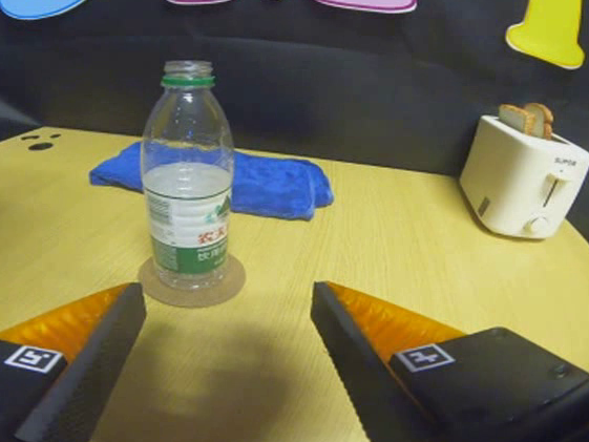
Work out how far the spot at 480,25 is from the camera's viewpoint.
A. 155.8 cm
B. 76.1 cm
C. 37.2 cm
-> C
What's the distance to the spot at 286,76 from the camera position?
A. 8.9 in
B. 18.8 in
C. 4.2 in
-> B
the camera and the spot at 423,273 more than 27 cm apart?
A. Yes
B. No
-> A
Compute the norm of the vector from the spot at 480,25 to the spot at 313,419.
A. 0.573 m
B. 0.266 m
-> A
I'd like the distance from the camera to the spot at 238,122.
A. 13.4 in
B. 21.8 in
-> B
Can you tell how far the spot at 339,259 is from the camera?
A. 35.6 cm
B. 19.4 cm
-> A
